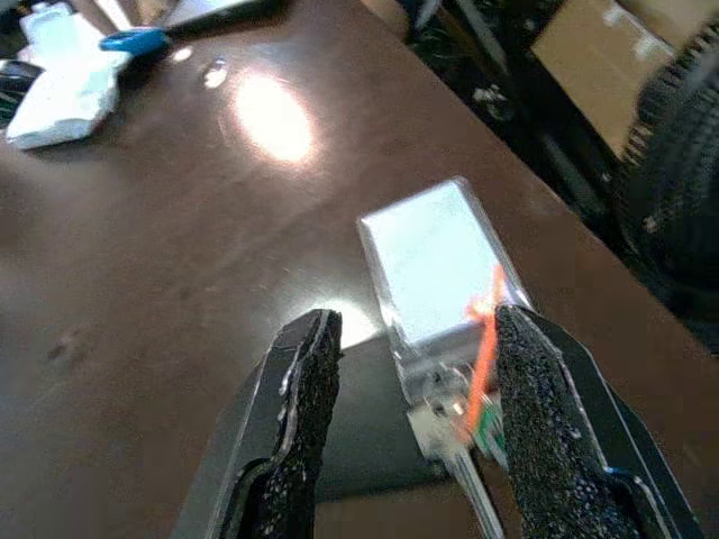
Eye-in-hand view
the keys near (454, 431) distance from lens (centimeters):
17
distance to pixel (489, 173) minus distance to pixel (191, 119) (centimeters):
-16
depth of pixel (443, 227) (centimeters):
22
